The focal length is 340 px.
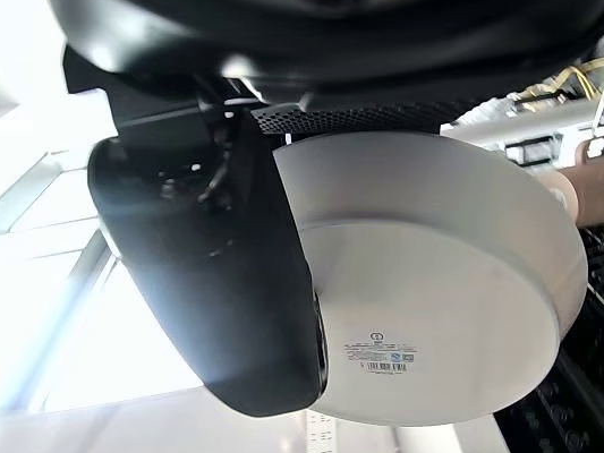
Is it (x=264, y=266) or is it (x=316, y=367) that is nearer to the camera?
(x=264, y=266)

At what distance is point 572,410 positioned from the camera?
32.4 cm

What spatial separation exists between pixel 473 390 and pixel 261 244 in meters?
0.151

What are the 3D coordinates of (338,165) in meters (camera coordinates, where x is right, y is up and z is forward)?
(0.013, 0.022, 0.122)

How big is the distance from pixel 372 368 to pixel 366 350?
15 mm

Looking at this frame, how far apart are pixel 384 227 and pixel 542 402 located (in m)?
0.358

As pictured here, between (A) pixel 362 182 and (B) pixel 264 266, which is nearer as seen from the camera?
(B) pixel 264 266

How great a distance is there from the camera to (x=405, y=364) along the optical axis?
0.154m

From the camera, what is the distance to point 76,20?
0.156 ft

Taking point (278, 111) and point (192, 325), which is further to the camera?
point (278, 111)

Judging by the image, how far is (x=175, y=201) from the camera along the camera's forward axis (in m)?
0.055

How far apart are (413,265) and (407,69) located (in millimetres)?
82

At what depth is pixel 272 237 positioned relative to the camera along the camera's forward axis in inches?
2.52

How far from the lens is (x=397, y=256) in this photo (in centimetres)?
11.6

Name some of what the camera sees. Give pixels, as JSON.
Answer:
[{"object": "dish", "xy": [448, 289]}]

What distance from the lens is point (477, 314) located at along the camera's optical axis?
0.127m

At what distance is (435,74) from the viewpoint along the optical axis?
0.162ft

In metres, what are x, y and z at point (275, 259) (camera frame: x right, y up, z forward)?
(-0.005, -0.006, 0.066)
